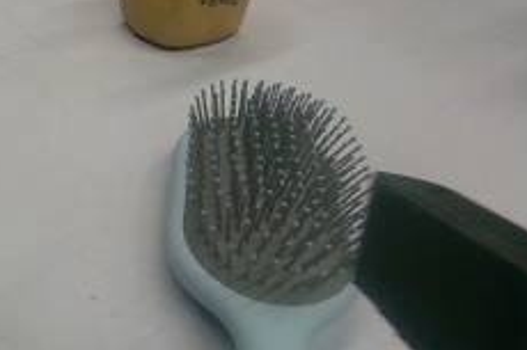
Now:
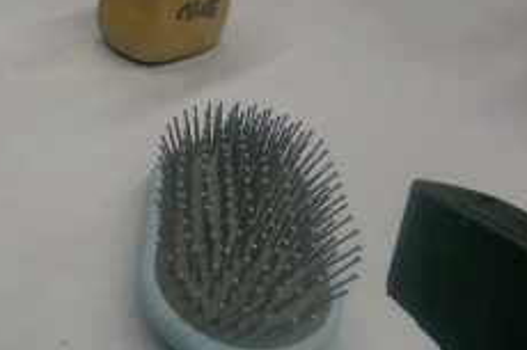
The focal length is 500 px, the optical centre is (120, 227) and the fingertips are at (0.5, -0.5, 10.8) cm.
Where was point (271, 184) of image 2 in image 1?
[299, 150]
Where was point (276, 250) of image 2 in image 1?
[305, 208]
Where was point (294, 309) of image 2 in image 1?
[322, 264]
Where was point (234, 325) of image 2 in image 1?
[261, 282]
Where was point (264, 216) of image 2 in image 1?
[293, 178]
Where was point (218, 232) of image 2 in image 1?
[247, 192]
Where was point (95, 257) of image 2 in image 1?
[121, 221]
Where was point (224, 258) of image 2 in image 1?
[254, 216]
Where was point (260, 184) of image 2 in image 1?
[287, 149]
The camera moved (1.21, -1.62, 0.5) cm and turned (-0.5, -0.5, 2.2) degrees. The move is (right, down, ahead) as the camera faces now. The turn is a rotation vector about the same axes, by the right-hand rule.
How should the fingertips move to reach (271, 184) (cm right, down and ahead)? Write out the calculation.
In image 1: (299, 150)
Lens distortion: small
Without the rotation = (299, 150) rotated by (0.5, 0.5, -2.2) degrees = (301, 138)
Disparity in y = 138 - 184 = -46 px
Pixels from centre = 138 - 227 = -89 px
Depth = (focal length * move down - pixels from centre * move ahead) / disparity = (500 * (-1.62) - (-89) * 0.5) / (-46) = (-810 - (-44.5)) / (-46) = -765.5 / (-46) = 16.6 cm
Right of the camera = (x - centre x) * depth / focal length = (271 - 120) * 16.6 / 500 = 5.0 cm
Down from the camera = (y - centre y) * depth / focal length = (184 - 227) * 16.6 / 500 = -1.4 cm
Offset = (right, down, depth) - fingertips = (5.0, -1.4, 16.6) - (0.5, -0.5, 10.8) = (4.5, -0.9, 5.8) cm
Between the fingers? no
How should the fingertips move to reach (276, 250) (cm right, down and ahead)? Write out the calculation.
In image 1: (305, 208)
Lens distortion: small
Without the rotation = (305, 208) rotated by (0.5, 0.5, -2.2) degrees = (309, 196)
Disparity in y = 196 - 250 = -54 px
Pixels from centre = 196 - 227 = -31 px
Depth = (focal length * move down - pixels from centre * move ahead) / disparity = (500 * (-1.62) - (-31) * 0.5) / (-54) = (-810 - (-15.5)) / (-54) = -794.5 / (-54) = 14.7 cm
Right of the camera = (x - centre x) * depth / focal length = (276 - 120) * 14.7 / 500 = 4.6 cm
Down from the camera = (y - centre y) * depth / focal length = (250 - 227) * 14.7 / 500 = 0.7 cm
Offset = (right, down, depth) - fingertips = (4.6, 0.7, 14.7) - (0.5, -0.5, 10.8) = (4.1, 1.2, 3.9) cm
Between the fingers? no
